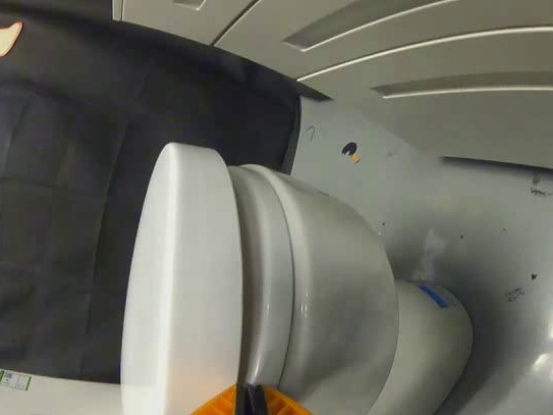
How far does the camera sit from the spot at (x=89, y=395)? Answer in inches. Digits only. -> 15.6
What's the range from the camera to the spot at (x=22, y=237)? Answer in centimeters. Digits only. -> 77.7
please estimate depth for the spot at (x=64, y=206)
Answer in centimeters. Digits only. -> 83.4
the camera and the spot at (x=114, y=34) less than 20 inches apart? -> no
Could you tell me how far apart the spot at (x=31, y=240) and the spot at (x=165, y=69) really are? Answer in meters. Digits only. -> 0.731
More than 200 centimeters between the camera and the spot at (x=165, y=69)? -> no
